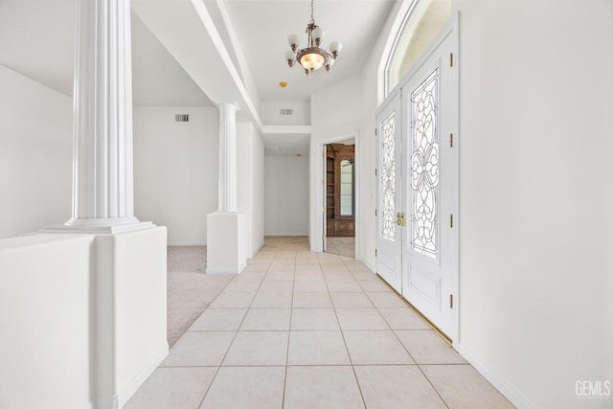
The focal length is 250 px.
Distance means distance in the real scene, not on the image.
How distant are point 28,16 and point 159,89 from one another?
7.54ft

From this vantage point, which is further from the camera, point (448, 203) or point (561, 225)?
point (448, 203)

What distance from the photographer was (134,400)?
1.46 meters

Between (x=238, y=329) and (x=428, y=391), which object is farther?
(x=238, y=329)

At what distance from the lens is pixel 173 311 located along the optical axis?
107 inches

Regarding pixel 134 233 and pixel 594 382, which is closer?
pixel 594 382

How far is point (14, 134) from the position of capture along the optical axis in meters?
5.17

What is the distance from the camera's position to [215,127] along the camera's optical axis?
6875 mm

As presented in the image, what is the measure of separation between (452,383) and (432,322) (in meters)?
0.79

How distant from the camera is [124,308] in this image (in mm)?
1453

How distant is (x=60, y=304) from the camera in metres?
1.16

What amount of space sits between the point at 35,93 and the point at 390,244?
791 cm

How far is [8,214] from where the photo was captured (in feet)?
16.8

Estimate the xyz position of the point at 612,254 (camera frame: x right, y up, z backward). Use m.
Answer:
(1.20, -0.20, -0.99)

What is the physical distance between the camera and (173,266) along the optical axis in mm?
4637

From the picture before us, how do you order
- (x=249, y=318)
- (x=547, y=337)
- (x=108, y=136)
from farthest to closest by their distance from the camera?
(x=249, y=318)
(x=108, y=136)
(x=547, y=337)

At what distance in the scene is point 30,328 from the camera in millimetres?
1027

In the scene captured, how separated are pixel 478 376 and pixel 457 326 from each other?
0.34 metres

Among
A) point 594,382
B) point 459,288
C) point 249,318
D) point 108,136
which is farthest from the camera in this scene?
point 249,318

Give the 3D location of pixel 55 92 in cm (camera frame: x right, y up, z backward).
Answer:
(-587, 262, -590)

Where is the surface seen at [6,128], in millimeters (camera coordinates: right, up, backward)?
(-5964, 1503, -5020)

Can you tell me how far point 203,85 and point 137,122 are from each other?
4.24 m

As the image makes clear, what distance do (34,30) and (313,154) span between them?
518 cm
